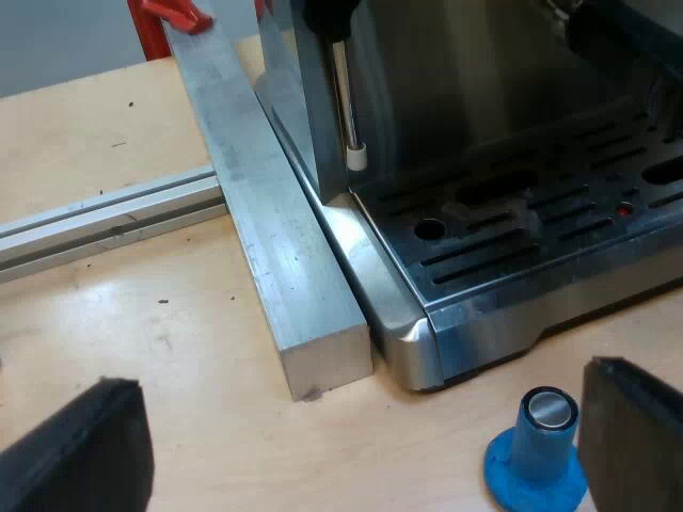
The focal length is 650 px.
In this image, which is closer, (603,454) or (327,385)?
(603,454)

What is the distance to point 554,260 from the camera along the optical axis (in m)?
0.37

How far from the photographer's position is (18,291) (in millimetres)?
469

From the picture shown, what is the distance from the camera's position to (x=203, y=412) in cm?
38.5

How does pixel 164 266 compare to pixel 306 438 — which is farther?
pixel 164 266

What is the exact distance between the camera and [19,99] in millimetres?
655

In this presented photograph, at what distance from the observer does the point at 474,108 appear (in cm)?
41.8

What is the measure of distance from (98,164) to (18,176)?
0.07 metres

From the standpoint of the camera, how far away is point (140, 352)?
42.1cm

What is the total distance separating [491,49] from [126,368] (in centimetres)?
30.1

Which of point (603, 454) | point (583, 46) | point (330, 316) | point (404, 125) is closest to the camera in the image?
point (603, 454)

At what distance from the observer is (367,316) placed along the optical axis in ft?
1.21

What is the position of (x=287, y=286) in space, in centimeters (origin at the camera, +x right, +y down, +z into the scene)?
(-3.7, 0.8, 37.9)

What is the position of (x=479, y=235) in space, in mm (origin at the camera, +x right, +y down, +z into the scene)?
(77, -22, 385)

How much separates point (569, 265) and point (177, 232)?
0.29m

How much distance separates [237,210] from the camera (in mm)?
429

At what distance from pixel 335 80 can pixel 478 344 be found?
0.17 meters
